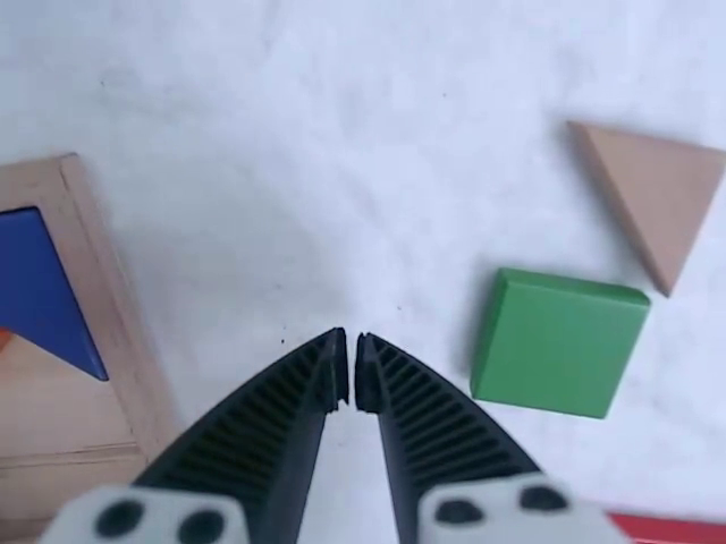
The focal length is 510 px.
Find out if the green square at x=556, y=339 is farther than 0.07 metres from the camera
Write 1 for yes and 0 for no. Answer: 1
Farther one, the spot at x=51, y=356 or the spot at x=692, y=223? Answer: The spot at x=51, y=356 is farther.
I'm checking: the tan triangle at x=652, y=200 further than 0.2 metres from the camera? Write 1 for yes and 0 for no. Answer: 0
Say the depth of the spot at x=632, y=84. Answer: Approximately 0.110 metres.
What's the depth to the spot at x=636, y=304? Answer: Its depth is about 0.121 metres.
